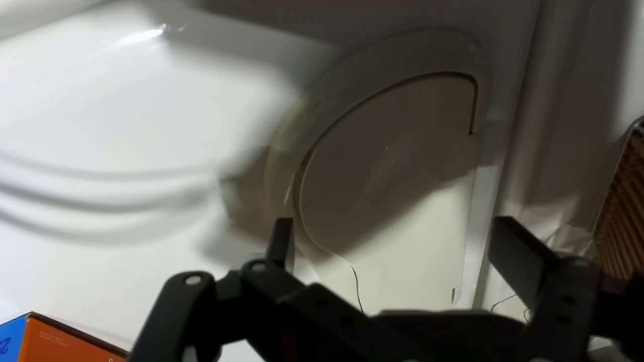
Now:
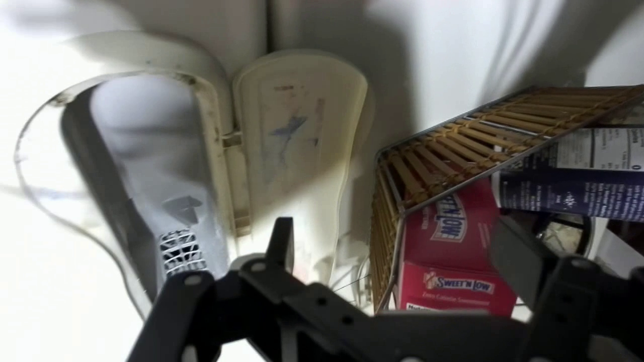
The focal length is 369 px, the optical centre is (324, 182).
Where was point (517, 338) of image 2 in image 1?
on the gripper
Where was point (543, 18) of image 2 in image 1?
out of view
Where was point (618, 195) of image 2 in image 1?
out of view
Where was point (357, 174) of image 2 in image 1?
[604, 149]
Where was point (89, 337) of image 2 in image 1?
hidden
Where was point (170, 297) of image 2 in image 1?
on the gripper
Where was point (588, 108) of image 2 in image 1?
out of view
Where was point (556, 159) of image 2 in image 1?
out of view
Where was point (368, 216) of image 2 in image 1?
[603, 198]
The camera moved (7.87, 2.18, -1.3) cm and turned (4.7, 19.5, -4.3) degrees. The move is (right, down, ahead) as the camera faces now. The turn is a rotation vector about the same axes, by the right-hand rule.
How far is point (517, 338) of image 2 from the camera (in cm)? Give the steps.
In image 1: it moves with the camera, so can't triangulate
Depth by eye ≈ 8.4 cm
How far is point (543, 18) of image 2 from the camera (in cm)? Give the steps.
In image 1: out of view, so can't triangulate
Depth by eye ≈ 34.7 cm
